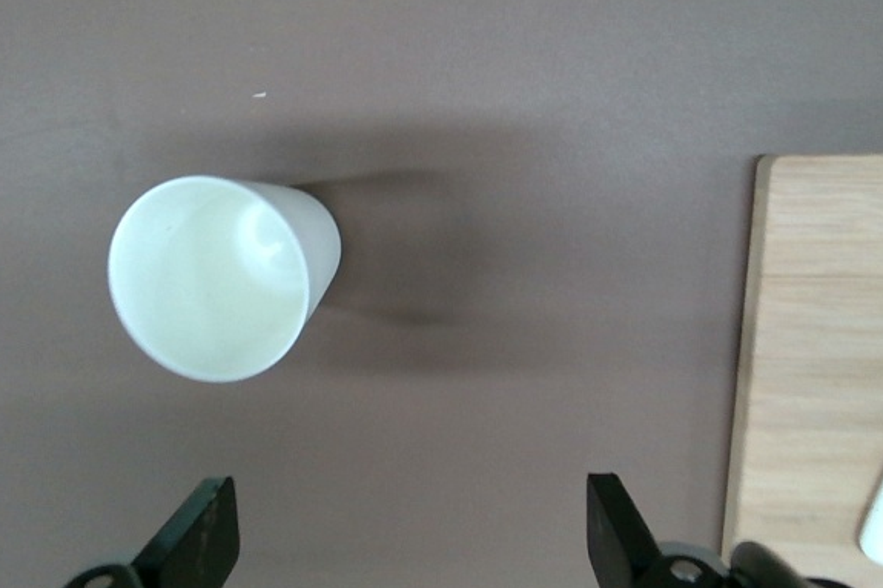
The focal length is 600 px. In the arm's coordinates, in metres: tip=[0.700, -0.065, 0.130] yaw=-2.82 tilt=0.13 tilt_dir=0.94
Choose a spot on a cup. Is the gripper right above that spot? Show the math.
Cup: pixel (223, 264)
Going straight down, the gripper lands at: (455, 337)
Gap right in the image ≈ -0.109 m
Gap up in the image ≈ 0.039 m
Image right, in the arm's axes = (cos(yaw), sin(yaw)) = (cos(-2.82), sin(-2.82)) = (-0.949, -0.316)
Image up, in the arm's axes = (-sin(yaw), cos(yaw)) = (0.316, -0.949)
Move = gap right × image right + gap up × image up = -0.109 × (-0.949, -0.316) + 0.039 × (0.316, -0.949) = (0.116, -0.003) m
Target = tip + move = (0.700, -0.065) + (0.116, -0.003) = (0.816, -0.068) m
Length of the move = √(0.116² + (-0.003)²) = 0.116 m
Lined up (within 0.02 m)? 0.116 ≥ 0.02, so no
